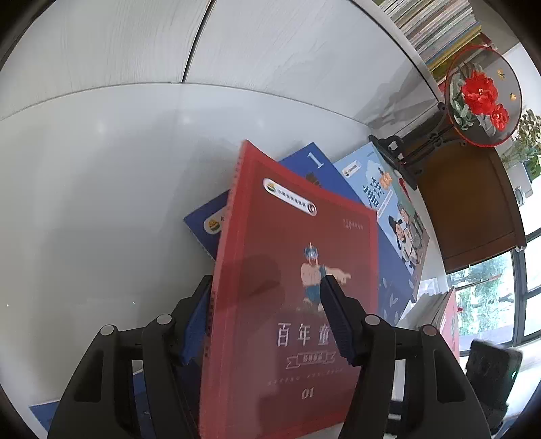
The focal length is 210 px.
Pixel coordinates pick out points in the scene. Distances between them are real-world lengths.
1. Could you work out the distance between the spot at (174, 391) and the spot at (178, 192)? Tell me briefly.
About 0.126 m.
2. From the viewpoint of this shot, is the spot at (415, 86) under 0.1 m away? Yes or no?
No.
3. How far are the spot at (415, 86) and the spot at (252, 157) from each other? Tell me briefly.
About 0.364 m, straight-line.
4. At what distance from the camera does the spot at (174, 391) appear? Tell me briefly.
The depth is 0.041 m.
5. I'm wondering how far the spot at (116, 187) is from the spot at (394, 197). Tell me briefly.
Around 0.348 m, point to point.
